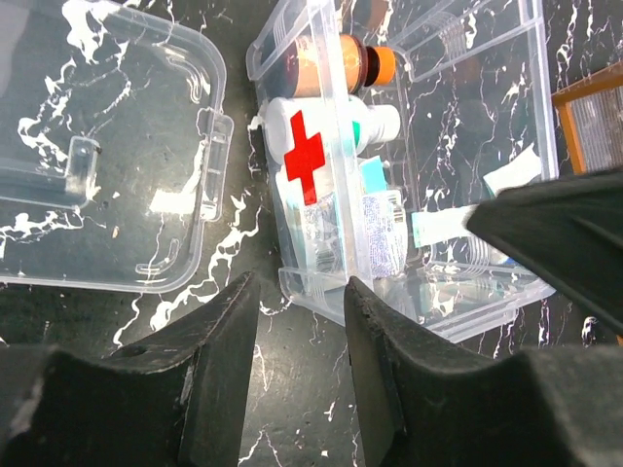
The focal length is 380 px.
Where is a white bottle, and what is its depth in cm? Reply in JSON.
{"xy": [375, 122], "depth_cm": 28.5}
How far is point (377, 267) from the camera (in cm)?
27.9
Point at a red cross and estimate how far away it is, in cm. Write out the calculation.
Pixel: (306, 158)
Endpoints: (297, 113), (312, 203)
Apparent size = sqrt((312 - 297)^2 + (203 - 113)^2) = 91 px
Real size: about 5.6 cm
Distance from the camera = focal length * real size / apparent size = 380 * 5.6 / 91 = 23.4 cm
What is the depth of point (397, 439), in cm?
6.6
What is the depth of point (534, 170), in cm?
26.2
